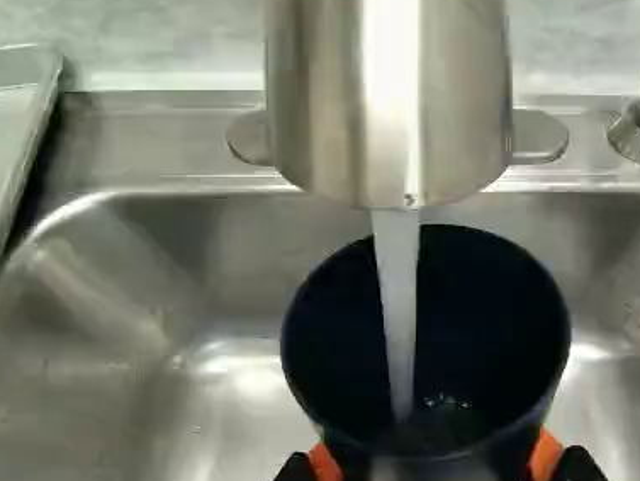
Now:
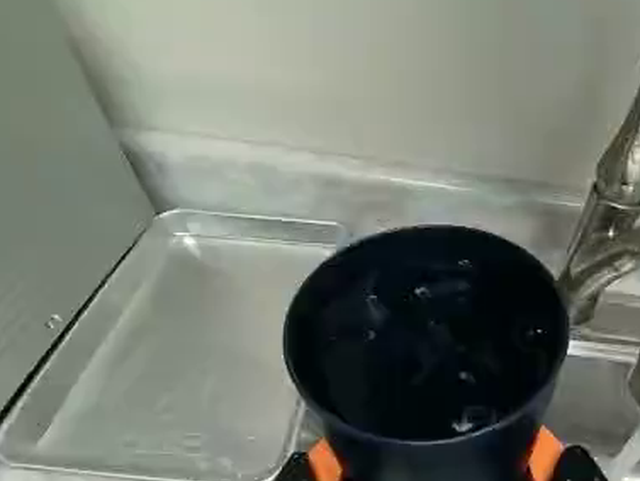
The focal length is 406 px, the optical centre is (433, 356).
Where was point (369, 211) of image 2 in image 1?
[72, 4]
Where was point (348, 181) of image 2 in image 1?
out of view
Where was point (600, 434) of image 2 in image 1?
hidden
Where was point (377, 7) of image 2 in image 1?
out of view
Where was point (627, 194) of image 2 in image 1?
out of view
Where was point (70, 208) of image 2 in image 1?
out of view
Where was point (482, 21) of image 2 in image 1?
out of view
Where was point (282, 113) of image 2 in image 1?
out of view
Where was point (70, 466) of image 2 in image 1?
out of view
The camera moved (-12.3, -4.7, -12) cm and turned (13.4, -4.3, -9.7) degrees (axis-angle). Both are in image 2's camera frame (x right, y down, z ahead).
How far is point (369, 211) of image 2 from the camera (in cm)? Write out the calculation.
Same point in image 1: (72, 4)
Lens distortion: too large to triangulate
Estimated depth ≈ 47.4 cm
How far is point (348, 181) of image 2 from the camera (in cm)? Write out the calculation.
Same point in image 1: out of view, so can't triangulate
Estimated depth ≈ 44.9 cm
